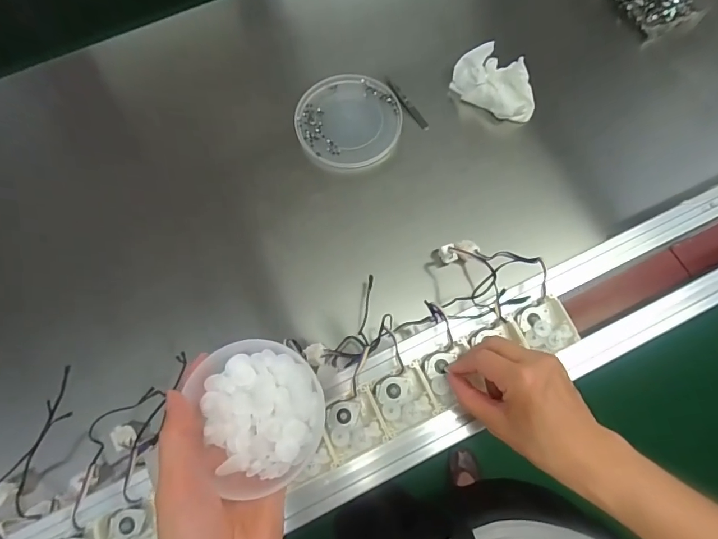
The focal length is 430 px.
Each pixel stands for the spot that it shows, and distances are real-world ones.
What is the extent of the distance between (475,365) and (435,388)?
0.180 ft

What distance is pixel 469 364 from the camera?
36.4 centimetres

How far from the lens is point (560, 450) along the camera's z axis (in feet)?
1.017

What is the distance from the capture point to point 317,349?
53.2 cm

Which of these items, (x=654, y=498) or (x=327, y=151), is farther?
(x=327, y=151)

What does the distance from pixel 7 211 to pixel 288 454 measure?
88.2 centimetres

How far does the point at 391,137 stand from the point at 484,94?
0.501ft

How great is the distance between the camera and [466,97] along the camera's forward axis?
2.207 ft

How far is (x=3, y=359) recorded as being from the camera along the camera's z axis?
0.838m

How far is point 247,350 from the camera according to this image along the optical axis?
31.0 centimetres

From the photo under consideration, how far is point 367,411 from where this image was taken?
391mm

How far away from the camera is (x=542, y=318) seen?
1.365 ft

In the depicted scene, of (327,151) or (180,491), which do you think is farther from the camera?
(327,151)

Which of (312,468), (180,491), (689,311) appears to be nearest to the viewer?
(180,491)

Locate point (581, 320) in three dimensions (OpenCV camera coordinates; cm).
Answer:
(30.3, 6.9, 57.7)

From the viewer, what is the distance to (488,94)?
64.4 centimetres

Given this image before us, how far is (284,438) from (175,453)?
0.067 meters

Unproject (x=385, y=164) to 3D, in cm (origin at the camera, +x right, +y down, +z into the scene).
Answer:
(4.2, -16.0, 65.7)

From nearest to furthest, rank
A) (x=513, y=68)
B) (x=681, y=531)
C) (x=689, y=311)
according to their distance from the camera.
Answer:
1. (x=681, y=531)
2. (x=689, y=311)
3. (x=513, y=68)

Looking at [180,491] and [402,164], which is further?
[402,164]

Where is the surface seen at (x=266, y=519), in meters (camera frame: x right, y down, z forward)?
(-0.055, 0.150, 0.262)

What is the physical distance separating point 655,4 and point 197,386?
895 millimetres

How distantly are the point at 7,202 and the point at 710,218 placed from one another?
3.724 feet
